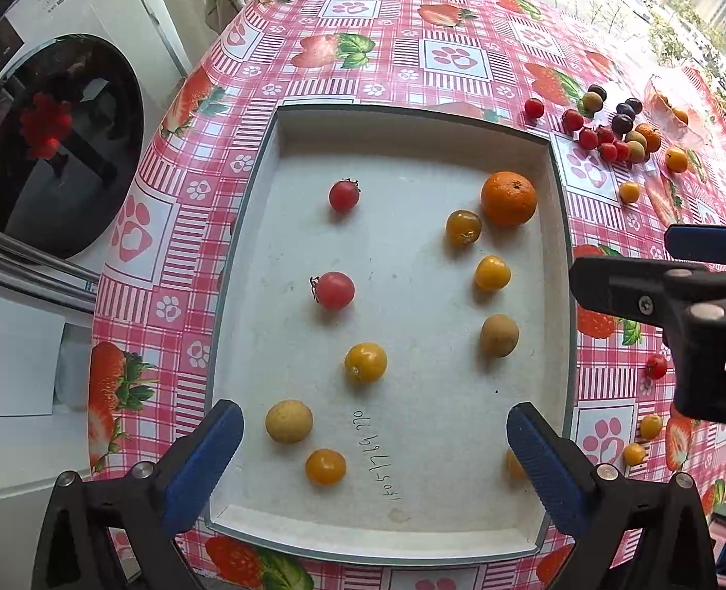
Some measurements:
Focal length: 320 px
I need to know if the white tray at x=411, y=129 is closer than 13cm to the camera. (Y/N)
N

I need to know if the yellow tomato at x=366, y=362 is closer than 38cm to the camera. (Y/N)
Y

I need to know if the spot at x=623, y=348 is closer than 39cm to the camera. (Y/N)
Y

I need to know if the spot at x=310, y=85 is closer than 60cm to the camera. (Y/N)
Y

